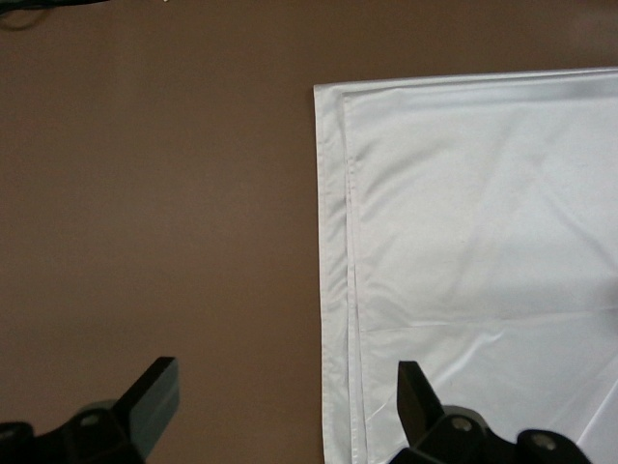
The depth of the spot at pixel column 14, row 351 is 59.2 cm.
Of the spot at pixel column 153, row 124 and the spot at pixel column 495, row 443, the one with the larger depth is the spot at pixel column 153, row 124.
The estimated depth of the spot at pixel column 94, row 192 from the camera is 58.0 cm.
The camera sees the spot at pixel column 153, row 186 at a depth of 57.5 cm.
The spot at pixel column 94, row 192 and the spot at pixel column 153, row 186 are 9.5 cm apart.
